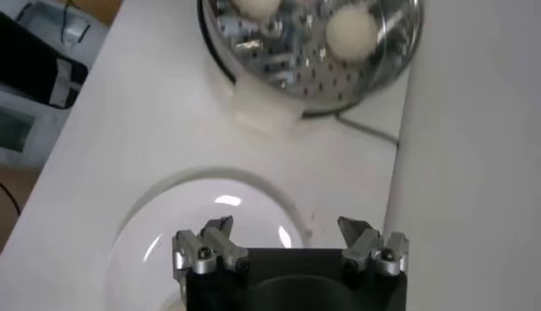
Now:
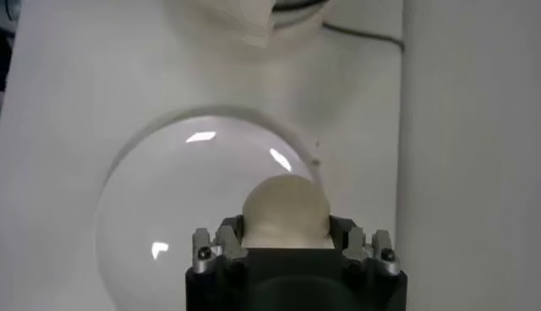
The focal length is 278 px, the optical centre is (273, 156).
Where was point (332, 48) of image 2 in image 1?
[339, 137]
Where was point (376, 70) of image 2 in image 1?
[373, 161]
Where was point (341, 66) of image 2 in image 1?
[343, 153]
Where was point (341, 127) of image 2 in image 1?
[335, 205]
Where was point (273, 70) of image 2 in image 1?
[286, 147]
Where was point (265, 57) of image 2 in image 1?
[282, 135]
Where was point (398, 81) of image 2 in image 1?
[390, 174]
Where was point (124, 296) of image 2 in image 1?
out of view
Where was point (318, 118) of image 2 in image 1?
[316, 194]
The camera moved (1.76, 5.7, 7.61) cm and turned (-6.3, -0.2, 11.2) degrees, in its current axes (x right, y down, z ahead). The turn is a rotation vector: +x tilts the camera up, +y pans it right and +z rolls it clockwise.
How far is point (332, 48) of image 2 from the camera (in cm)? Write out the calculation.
In image 1: (339, 137)
Lens distortion: small
Without the rotation = (339, 137) rotated by (6.3, 0.2, -11.2) degrees = (333, 93)
Disparity in y = 93 − 48 = 45 px
Pixels from centre = 93 − 156 = -63 px
Depth = (focal length × move down − pixels from centre × move ahead) / disparity = (278 × 5.7 − (-63) × 7.61) / 45 = (1584.6 − (-479.43)) / 45 = 2064.03 / 45 = 45.9 cm
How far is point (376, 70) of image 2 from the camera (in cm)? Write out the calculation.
In image 1: (373, 161)
Lens distortion: small
Without the rotation = (373, 161) rotated by (6.3, 0.2, -11.2) degrees = (371, 111)
Disparity in y = 111 − 70 = 41 px
Pixels from centre = 111 − 156 = -45 px
Depth = (focal length × move down − pixels from centre × move ahead) / disparity = (278 × 5.7 − (-45) × 7.61) / 41 = (1584.6 − (-342.45)) / 41 = 1927.05 / 41 = 47.0 cm
